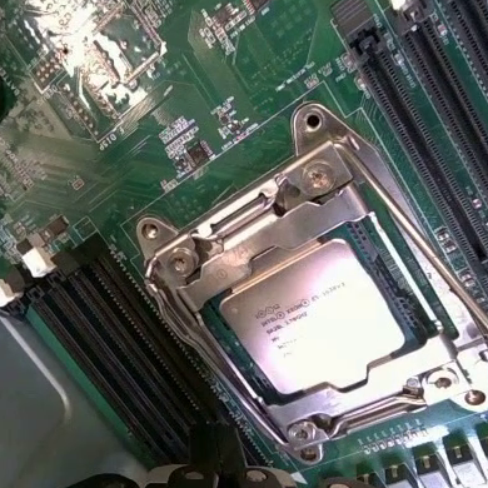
- How wide does the hand have to open to take the cpu at <314, 318> (centimetres)? Round it.
- 4 centimeters
- So how far is the metal-framed socket at <458, 338> from the green motherboard at <153, 86> (centimetres)? Round it.
- 11 centimeters
- Work out how far the cpu at <314, 318> is from the camera's viewpoint. Give it in centimetres. Round it.
- 14 centimeters
